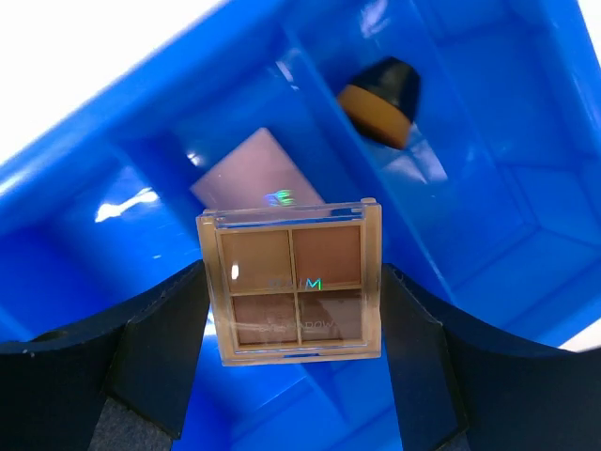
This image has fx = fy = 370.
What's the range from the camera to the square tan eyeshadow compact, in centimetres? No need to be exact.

14 cm.

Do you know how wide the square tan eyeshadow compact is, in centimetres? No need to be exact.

Looks like 7 cm.

